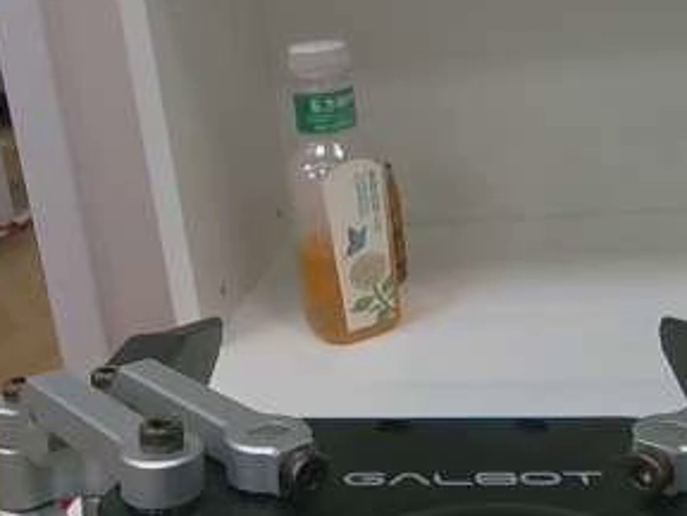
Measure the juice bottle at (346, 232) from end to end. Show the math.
Physical span ≈ 20.2 cm
Edge pixels: (329, 42), (356, 339)
Span in the image = sqrt((356 - 329)^2 + (339 - 42)^2) = 298 px
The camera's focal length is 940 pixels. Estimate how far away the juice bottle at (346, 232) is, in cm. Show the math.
Distance from the camera = focal length * physical span / span in the image = 940 * 20.2 / 298 = 63.7 cm
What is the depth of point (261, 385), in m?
0.603
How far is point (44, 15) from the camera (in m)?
0.863
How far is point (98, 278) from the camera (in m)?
0.930
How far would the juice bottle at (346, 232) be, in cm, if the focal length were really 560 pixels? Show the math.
Distance from the camera = focal length * physical span / span in the image = 560 * 20.2 / 298 = 38.0 cm
